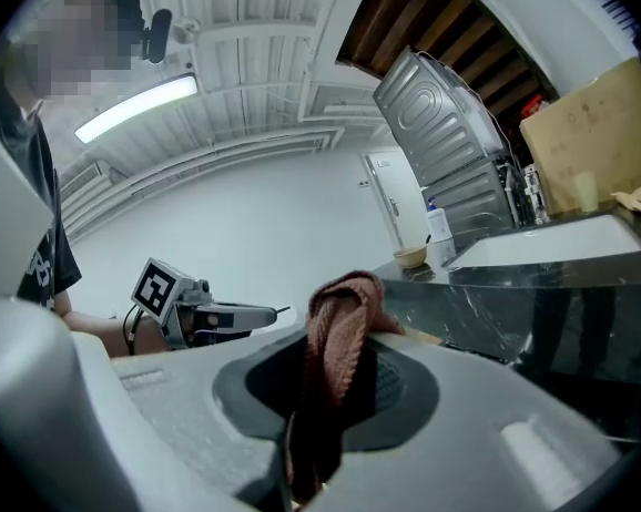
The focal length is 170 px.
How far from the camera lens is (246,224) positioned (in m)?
2.090

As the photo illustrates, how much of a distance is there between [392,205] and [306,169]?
1551 millimetres

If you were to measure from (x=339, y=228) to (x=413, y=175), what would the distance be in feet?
6.648

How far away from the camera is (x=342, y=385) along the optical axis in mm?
77

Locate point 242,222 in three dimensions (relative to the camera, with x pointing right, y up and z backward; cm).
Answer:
(-103.5, 43.8, -207.6)

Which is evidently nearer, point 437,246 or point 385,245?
point 437,246

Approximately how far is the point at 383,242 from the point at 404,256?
7.486 feet

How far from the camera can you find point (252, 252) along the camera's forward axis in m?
2.087

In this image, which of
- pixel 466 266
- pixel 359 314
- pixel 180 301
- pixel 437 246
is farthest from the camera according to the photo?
pixel 437 246

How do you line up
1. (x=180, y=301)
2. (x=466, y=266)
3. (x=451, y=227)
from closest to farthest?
(x=180, y=301)
(x=466, y=266)
(x=451, y=227)

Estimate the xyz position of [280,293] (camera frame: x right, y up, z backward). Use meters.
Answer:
(-0.524, -0.485, -2.134)

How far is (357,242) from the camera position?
2489mm

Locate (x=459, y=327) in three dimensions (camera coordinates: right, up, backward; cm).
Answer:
(27.7, -14.9, -26.7)

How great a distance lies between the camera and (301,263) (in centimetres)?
224.1

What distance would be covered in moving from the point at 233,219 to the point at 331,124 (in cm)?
192.9

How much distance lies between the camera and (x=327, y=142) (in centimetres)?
228.0

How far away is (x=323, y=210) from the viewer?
2377 mm

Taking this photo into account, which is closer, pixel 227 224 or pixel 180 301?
pixel 180 301

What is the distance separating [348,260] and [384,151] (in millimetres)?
2265

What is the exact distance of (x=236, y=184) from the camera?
207.4 cm

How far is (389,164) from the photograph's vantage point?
2.746m

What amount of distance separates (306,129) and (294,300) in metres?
2.302

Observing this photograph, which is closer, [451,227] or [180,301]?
[180,301]
